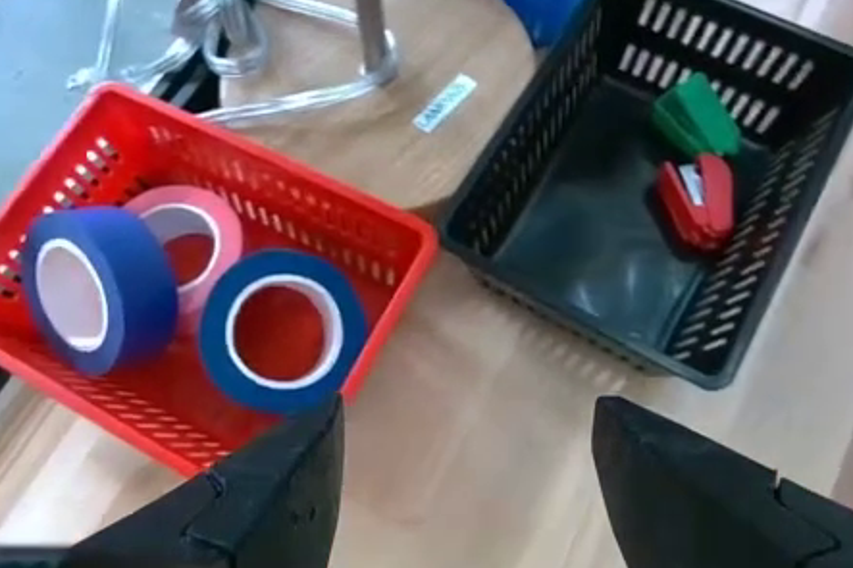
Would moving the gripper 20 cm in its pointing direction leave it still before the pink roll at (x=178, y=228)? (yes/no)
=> no
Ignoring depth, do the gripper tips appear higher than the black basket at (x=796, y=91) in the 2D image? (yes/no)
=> no
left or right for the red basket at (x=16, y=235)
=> left
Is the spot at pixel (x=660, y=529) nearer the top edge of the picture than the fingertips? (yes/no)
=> no
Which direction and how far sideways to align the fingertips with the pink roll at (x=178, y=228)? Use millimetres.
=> 114 to the left
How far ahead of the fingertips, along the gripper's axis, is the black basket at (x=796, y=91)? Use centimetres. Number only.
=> 18.3
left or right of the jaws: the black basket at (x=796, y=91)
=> right
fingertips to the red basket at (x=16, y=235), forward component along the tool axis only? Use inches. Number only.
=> 5.4
